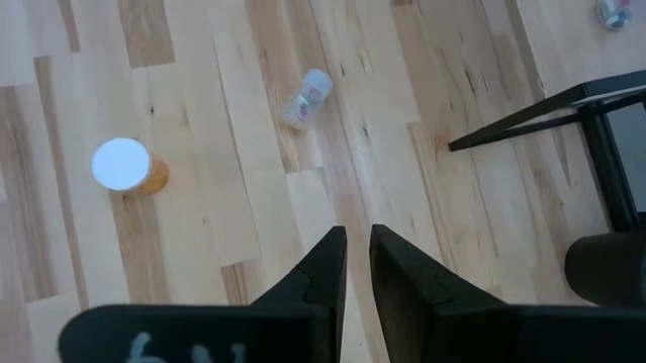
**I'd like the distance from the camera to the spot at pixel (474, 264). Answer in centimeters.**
38.6 centimeters or so.

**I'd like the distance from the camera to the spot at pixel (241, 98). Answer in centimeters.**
It's 36.5 centimeters away.

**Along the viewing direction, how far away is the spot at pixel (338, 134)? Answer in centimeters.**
It's 37.8 centimeters away.

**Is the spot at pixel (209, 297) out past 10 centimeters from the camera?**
Yes.

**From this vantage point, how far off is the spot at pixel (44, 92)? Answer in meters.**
0.333 meters from the camera.

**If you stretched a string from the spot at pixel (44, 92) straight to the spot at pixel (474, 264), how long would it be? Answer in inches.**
~19.8 inches

